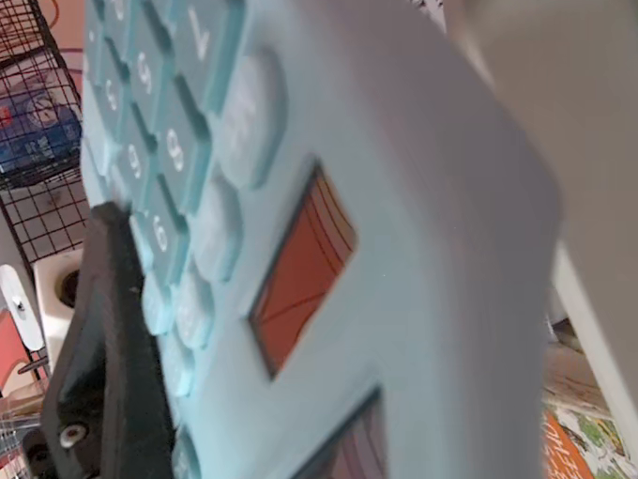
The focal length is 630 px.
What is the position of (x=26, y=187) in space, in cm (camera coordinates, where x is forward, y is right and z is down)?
(42.8, -20.8, -3.4)

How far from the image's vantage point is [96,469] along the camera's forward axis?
157 mm

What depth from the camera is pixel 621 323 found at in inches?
7.36

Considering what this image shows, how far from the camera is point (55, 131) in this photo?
447 millimetres

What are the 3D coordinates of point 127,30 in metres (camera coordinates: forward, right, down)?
(0.113, -0.035, -0.035)

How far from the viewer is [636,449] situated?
18.8 cm

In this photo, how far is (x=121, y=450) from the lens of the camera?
0.137m

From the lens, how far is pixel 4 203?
39.2 centimetres

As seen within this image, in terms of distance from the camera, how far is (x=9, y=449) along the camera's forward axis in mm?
428

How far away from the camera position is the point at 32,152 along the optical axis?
0.437m

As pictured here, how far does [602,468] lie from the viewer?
1.270ft
